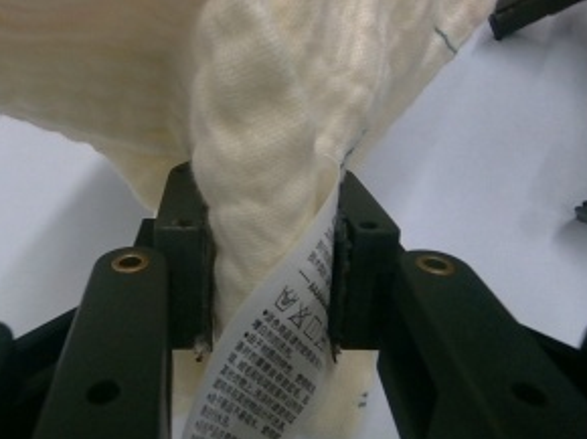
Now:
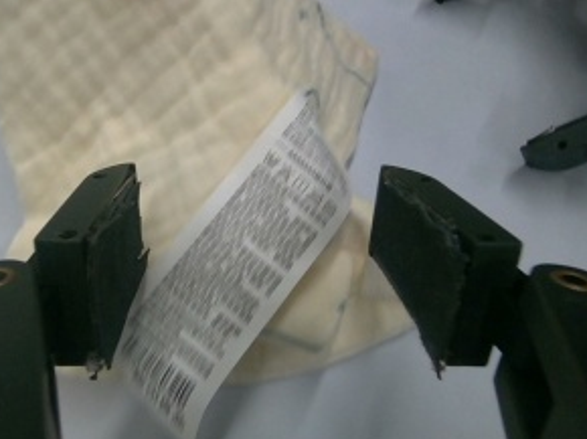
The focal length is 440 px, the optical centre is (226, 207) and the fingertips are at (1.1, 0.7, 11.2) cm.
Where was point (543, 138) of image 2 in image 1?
out of view
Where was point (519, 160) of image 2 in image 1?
[570, 214]
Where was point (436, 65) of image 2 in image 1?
[492, 108]
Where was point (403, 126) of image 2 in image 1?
[456, 172]
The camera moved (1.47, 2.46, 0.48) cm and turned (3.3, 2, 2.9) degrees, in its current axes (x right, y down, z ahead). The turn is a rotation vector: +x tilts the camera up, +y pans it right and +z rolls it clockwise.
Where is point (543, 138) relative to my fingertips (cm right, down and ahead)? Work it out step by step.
In image 1: out of view, so can't triangulate
Depth ~ 15.0 cm
Right of the camera = (x - centre x) * depth / focal length = (543 - 226) * 15.0 / 440 = 10.8 cm
Down from the camera = (y - centre y) * depth / focal length = (138 - 207) * 15.0 / 440 = -2.4 cm
Offset = (right, down, depth) - fingertips = (10.8, -2.4, 15.0) - (1.1, 0.7, 11.2) = (9.7, -3.1, 3.8) cm
Would the fingertips close on that exact spot? no
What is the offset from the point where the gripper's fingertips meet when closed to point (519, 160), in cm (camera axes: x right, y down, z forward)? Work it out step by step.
In image 1: (570, 214)
Lens distortion: small
With the camera's turn undone = (570, 214) rotated by (-3.3, -2, -2.9) degrees = (547, 222)
Shift in y = 222 - 160 = 62 px
Pixels from centre = 222 - 207 = 15 px
Depth = (focal length * move down - pixels from centre * move ahead) / shift = (440 * 2.46 - 15 * 0.48) / 62 = (1082.4 - 7.2) / 62 = 1075.2 / 62 = 17.3 cm
Right of the camera = (x - centre x) * depth / focal length = (519 - 226) * 17.3 / 440 = 11.5 cm
Down from the camera = (y - centre y) * depth / focal length = (160 - 207) * 17.3 / 440 = -1.8 cm
Offset = (right, down, depth) - fingertips = (11.5, -1.8, 17.3) - (1.1, 0.7, 11.2) = (10.4, -2.5, 6.1) cm
Would the fingertips close on that exact spot? no
